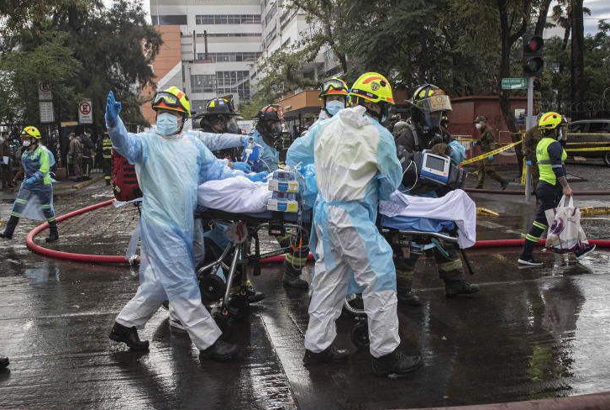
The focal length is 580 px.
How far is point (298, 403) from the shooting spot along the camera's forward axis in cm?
363

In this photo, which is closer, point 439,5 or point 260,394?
point 260,394

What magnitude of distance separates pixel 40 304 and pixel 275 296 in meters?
2.39

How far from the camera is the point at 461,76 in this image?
72.7 ft

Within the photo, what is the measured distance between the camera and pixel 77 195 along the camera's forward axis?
1645 cm

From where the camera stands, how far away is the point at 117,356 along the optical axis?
4448 mm

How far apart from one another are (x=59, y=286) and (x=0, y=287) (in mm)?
692

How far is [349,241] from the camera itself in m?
3.98

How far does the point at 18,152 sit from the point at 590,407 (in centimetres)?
2099

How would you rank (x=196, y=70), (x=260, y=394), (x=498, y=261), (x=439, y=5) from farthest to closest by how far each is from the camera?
(x=196, y=70) → (x=439, y=5) → (x=498, y=261) → (x=260, y=394)

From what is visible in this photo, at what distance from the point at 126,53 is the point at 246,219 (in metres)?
27.3

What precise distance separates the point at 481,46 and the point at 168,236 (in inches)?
697

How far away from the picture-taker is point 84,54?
2736 cm

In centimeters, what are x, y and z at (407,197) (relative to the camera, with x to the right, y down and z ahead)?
(91, -6, 516)

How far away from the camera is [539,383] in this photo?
385 centimetres

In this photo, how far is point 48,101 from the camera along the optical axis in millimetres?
19550

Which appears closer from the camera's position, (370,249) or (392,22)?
(370,249)

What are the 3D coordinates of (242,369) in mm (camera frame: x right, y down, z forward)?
(-453, 1183, 4169)

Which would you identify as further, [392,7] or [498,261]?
[392,7]

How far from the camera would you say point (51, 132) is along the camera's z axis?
2227 centimetres

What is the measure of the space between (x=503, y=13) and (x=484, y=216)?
9.17 metres

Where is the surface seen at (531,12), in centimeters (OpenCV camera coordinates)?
(694, -592, 1776)

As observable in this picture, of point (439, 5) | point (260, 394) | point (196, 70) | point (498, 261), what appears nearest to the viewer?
point (260, 394)
